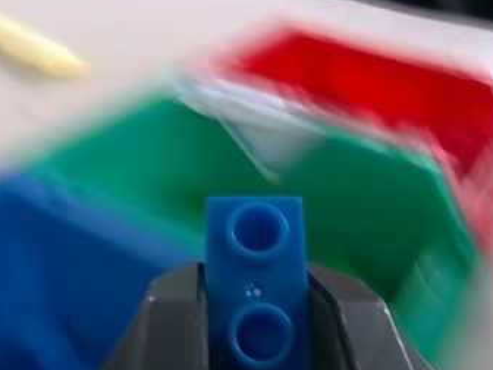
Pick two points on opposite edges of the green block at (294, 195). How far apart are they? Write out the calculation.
True size ≈ 17.8 cm
Opposite edges: (120, 114), (471, 278)
Size in the image = √((471 − 120)² + (278 − 114)²) = 387 px
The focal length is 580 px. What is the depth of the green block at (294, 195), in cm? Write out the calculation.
Distance = focal length × true size / size in the image = 580 × 17.8 / 387 = 26.7 cm
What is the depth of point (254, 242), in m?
0.089
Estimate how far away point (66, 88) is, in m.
0.484
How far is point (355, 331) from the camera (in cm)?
7.1
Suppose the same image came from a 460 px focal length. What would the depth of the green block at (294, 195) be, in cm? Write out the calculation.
Distance = focal length × true size / size in the image = 460 × 17.8 / 387 = 21.2 cm
